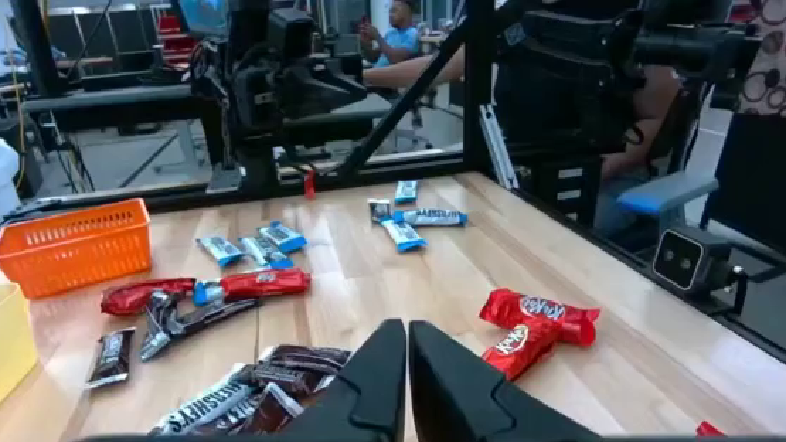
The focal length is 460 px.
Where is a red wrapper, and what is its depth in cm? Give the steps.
Location: (271, 282)
Endpoints: (223, 288), (310, 277)
Size in pixels = √((310 - 223)² + (288 - 277)²) = 88 px
Actual size ≈ 8.4 cm
Depth = focal length × actual size / size in pixels = 460 × 8.4 / 88 = 43.9 cm
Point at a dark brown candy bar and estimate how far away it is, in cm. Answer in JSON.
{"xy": [278, 410], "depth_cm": 29.8}
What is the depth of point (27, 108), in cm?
95.3
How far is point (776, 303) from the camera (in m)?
0.381
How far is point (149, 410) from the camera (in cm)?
32.1
